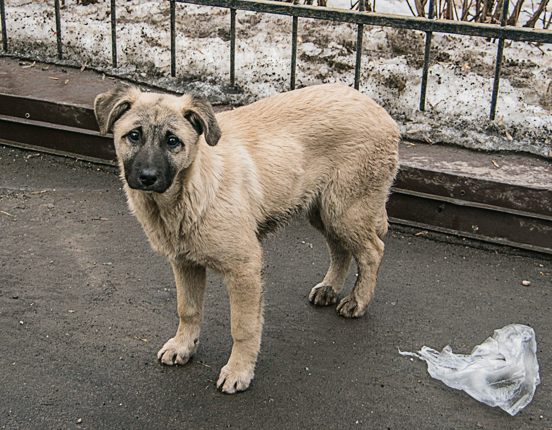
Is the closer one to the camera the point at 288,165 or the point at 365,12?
the point at 288,165

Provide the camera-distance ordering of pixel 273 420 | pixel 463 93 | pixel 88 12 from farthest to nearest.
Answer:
pixel 88 12 → pixel 463 93 → pixel 273 420

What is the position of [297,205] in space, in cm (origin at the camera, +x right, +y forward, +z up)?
(15, 402, 7)

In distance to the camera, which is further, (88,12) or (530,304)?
(88,12)

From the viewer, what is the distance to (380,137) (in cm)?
406

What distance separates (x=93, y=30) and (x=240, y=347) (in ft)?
17.6

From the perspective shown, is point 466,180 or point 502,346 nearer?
point 502,346

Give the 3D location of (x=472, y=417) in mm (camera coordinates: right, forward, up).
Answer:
(1165, 3453, -1201)

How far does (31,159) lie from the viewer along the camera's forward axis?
623 cm

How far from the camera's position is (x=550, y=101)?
616cm

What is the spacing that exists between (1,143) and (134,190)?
12.3 feet

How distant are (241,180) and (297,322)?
125cm

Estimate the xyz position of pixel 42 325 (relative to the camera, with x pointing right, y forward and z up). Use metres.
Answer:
(-1.61, 4.02, -0.76)

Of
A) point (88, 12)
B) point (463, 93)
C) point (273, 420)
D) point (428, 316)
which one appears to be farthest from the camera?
point (88, 12)

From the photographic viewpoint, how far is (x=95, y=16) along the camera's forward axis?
7785 millimetres

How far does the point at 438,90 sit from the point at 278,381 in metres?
3.98

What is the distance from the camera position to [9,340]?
3.85m

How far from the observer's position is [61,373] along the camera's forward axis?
3.62 meters

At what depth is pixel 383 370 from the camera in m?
3.82

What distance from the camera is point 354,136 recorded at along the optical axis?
397 centimetres

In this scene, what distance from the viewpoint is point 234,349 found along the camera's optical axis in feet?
11.9

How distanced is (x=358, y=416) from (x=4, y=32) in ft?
20.6

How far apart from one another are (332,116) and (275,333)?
62.2 inches
